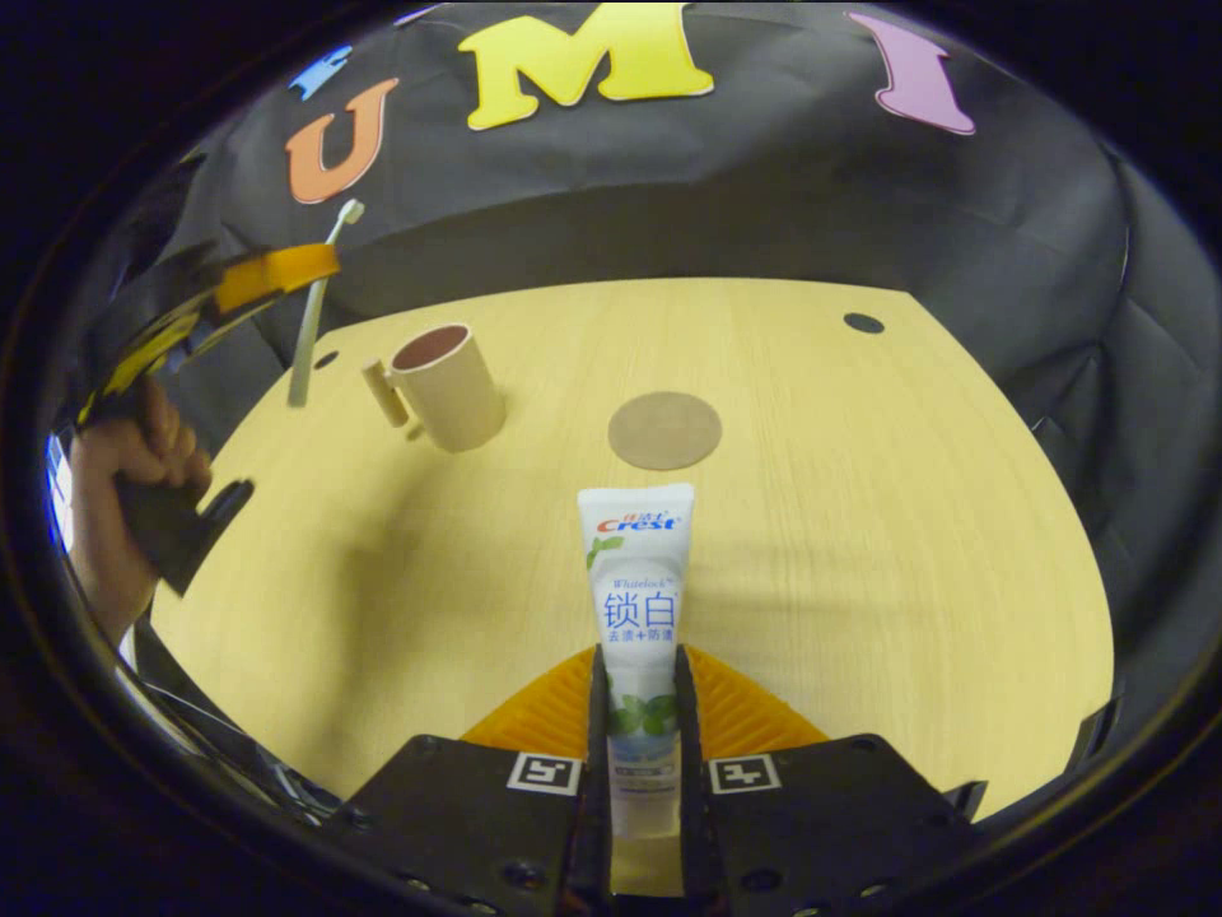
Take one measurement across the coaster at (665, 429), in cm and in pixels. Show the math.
Actual size ≈ 8.7 cm
Edges: (607, 431), (722, 431)
Apparent size = 722 - 607 = 115 px
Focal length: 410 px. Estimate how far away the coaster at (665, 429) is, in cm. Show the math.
Depth = focal length × actual size / apparent size = 410 × 8.7 / 115 = 31.0 cm
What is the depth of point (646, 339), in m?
0.40
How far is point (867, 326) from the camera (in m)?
0.41
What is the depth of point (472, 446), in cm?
30.9
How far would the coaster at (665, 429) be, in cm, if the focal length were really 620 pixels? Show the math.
Depth = focal length × actual size / apparent size = 620 × 8.7 / 115 = 46.9 cm
